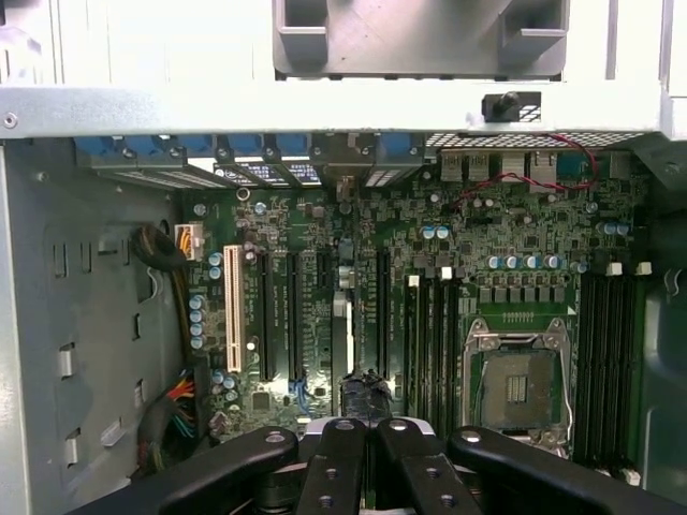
The surface at (125,363) — depth (m)? Use a full sentence.
Seen from the camera, the surface at (125,363) lies at a depth of 0.224 m.
The surface at (229,395) — depth (m)? Use a full sentence.
Seen from the camera, the surface at (229,395) lies at a depth of 0.297 m.
The surface at (534,342) — depth (m)? Use a full sentence.
Seen from the camera, the surface at (534,342) lies at a depth of 0.297 m.
The surface at (215,330) — depth (m)? Use a full sentence.
Seen from the camera, the surface at (215,330) lies at a depth of 0.297 m.
